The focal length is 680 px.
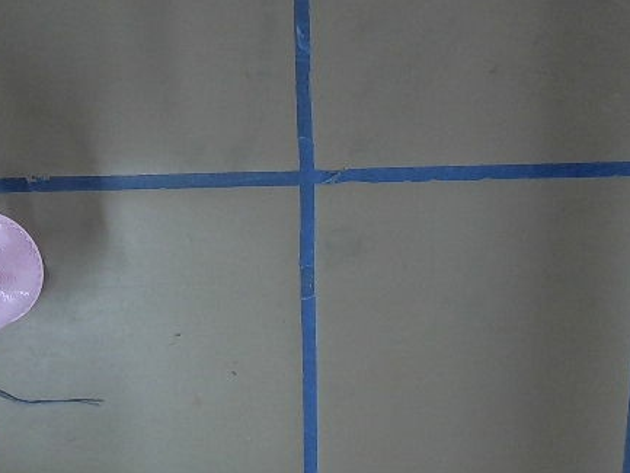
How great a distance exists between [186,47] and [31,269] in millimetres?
181

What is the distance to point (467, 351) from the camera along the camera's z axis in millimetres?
486

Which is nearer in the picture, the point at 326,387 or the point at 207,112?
the point at 207,112

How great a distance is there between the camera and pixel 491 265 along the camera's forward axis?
47.6cm

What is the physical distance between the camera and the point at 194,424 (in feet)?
1.604

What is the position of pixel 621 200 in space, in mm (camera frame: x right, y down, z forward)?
(209, -25, 471)

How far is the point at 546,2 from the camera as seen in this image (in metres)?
0.449

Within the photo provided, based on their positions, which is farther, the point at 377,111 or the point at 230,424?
the point at 230,424

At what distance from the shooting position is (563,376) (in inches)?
19.34

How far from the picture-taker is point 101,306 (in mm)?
472

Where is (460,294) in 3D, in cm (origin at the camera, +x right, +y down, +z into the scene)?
(10.2, 4.1, 47.9)

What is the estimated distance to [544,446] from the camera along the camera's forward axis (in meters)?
0.500

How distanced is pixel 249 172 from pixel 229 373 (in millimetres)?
145

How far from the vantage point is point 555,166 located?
466 mm

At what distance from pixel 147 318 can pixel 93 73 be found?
170 mm

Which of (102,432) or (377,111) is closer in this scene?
(377,111)

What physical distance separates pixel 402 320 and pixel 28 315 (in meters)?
0.265

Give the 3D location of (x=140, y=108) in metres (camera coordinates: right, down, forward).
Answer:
(-0.116, -0.085, 0.451)

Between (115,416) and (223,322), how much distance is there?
108mm

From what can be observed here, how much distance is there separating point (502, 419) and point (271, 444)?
17.0cm

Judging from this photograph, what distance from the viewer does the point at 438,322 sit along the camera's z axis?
0.482 meters
